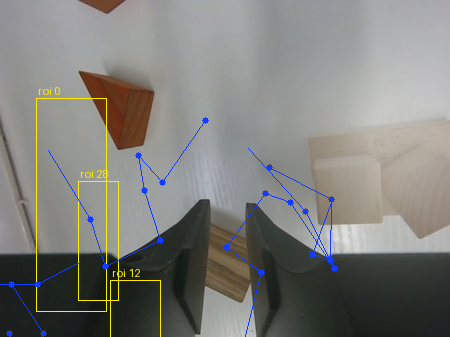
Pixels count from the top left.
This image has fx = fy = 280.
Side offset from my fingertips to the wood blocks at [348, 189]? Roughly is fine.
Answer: 0.06 meters right
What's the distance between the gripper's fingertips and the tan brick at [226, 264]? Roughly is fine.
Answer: About 0.05 meters
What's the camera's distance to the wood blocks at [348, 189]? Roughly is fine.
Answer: About 0.13 meters
